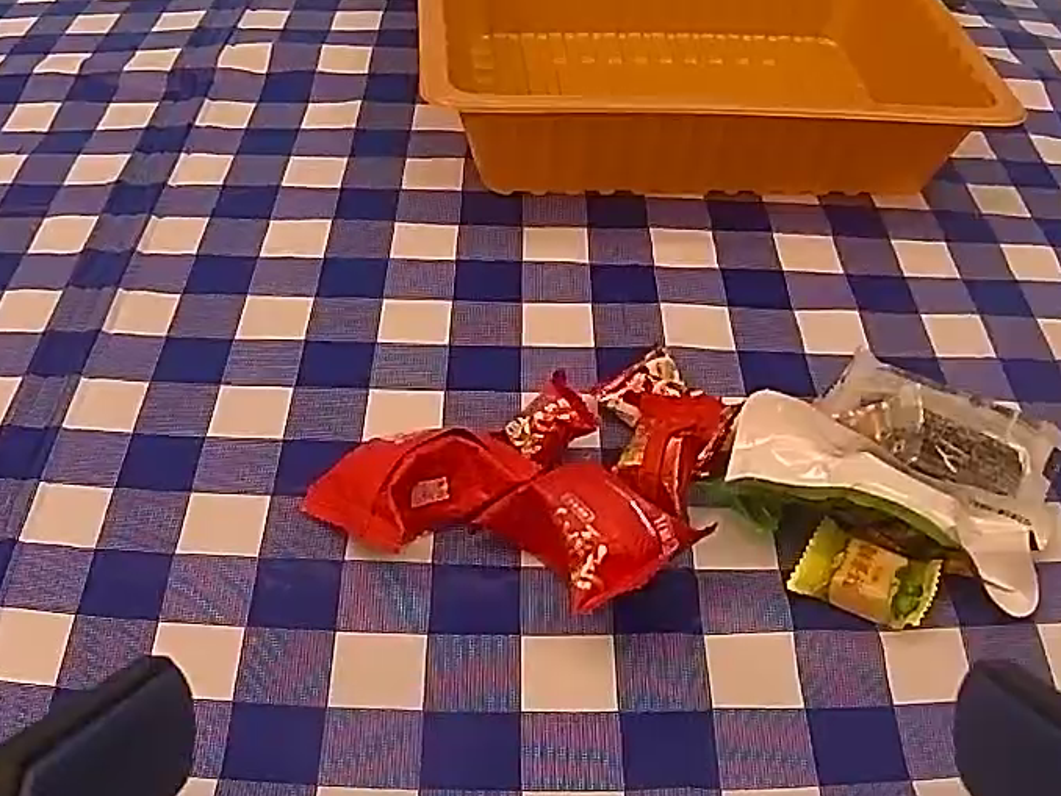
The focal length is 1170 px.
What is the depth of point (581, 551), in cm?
34.4
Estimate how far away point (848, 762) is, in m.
0.324
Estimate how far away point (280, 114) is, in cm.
58.0
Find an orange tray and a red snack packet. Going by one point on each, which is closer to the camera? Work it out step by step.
Orange tray: at (603, 55), depth ~ 64.1 cm
Red snack packet: at (603, 534), depth ~ 34.5 cm
Compare the depths: 34.5 < 64.1
Answer: red snack packet
